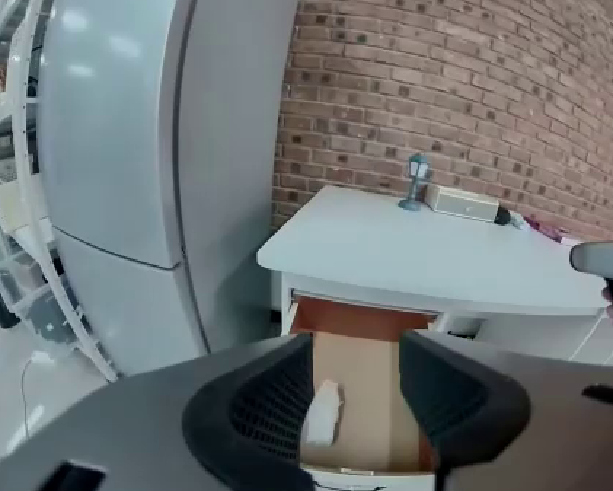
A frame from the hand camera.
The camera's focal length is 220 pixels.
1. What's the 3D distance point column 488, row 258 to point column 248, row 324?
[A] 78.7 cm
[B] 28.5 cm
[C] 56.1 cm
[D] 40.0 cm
A
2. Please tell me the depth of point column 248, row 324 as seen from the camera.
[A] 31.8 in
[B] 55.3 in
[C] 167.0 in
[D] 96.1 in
A
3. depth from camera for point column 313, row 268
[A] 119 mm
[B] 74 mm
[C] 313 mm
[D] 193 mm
C
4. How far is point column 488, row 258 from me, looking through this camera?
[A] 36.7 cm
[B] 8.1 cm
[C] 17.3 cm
A
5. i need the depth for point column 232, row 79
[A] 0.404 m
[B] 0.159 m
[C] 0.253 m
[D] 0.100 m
A
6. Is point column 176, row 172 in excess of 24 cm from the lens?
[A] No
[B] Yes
B
